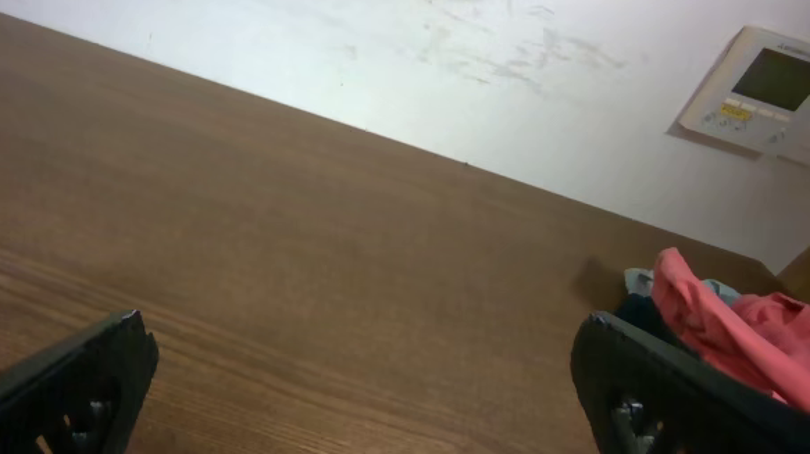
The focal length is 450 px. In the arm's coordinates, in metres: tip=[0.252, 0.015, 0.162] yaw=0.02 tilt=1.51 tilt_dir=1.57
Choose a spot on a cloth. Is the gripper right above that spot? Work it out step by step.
Cloth: at (706, 324)
Spot straight below the gripper: below the image
Gap right in the image ≈ 0.290 m
Gap up in the image ≈ 0.184 m
Image right, in the arm's axes = (cos(yaw), sin(yaw)) = (cos(0.02), sin(0.02)) = (1.000, 0.020)
Image up, in the arm's axes = (-sin(yaw), cos(yaw)) = (-0.020, 1.000)
Move = gap right × image right + gap up × image up = 0.290 × (1.000, 0.020) + 0.184 × (-0.020, 1.000) = (0.286, 0.190) m
Goal = tip + move = (0.252, 0.015) + (0.286, 0.190) = (0.538, 0.205) m
Distance to move = √(0.286² + 0.190²) = 0.343 m
Lined up (within 0.02 m)? 0.343 ≥ 0.02, so no
